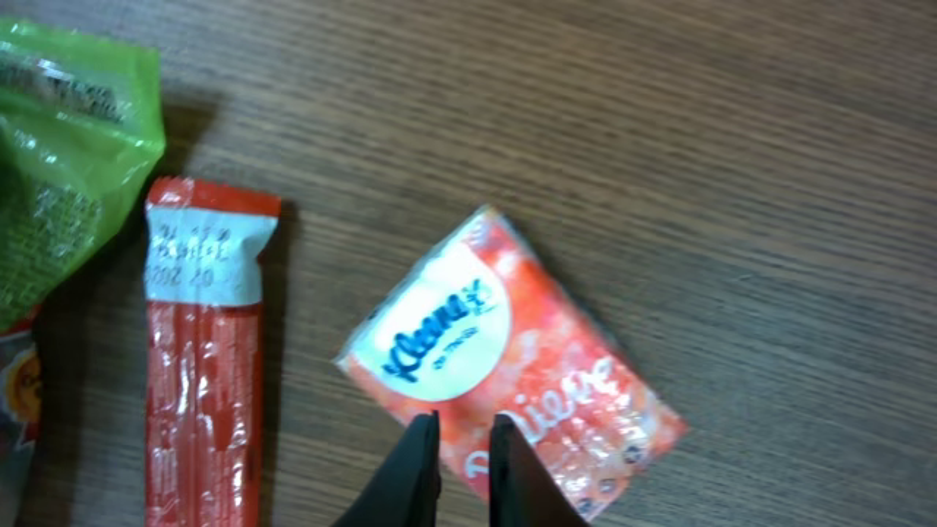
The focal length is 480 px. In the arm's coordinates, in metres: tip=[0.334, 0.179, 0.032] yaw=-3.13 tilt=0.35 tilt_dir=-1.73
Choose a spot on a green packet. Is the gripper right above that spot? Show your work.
Green packet: pixel (82, 138)
Where the gripper would land: (459, 406)
Gap right in the picture: about -0.094 m
Gap up in the picture: about 0.064 m
Picture right, in the arm's axes = (cos(yaw), sin(yaw)) = (cos(-3.13), sin(-3.13)) = (-1.000, -0.012)
Picture up, in the arm's axes = (-sin(yaw), cos(yaw)) = (0.012, -1.000)
Move = gap right * picture right + gap up * picture up = -0.094 * (-1.000, -0.012) + 0.064 * (0.012, -1.000) = (0.095, -0.063) m
Goal = tip + move = (0.334, 0.179) + (0.095, -0.063) = (0.429, 0.116) m
Distance to move = sqrt(0.095^2 + (-0.063)^2) = 0.114 m
Lined up (within 0.02 m)? 0.114 >= 0.02, so no
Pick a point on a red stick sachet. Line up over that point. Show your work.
Red stick sachet: pixel (210, 218)
Where the gripper would land: (459, 406)
Gap right in the picture: about -0.062 m
Gap up in the picture: about 0.044 m
Picture right, in the arm's axes = (cos(yaw), sin(yaw)) = (cos(-3.13), sin(-3.13)) = (-1.000, -0.012)
Picture up, in the arm's axes = (-sin(yaw), cos(yaw)) = (0.012, -1.000)
Move = gap right * picture right + gap up * picture up = -0.062 * (-1.000, -0.012) + 0.044 * (0.012, -1.000) = (0.063, -0.043) m
Goal = tip + move = (0.334, 0.179) + (0.063, -0.043) = (0.397, 0.136) m
Distance to move = sqrt(0.063^2 + (-0.043)^2) = 0.076 m
Lined up to begin with (within 0.02 m)? 0.076 >= 0.02, so no
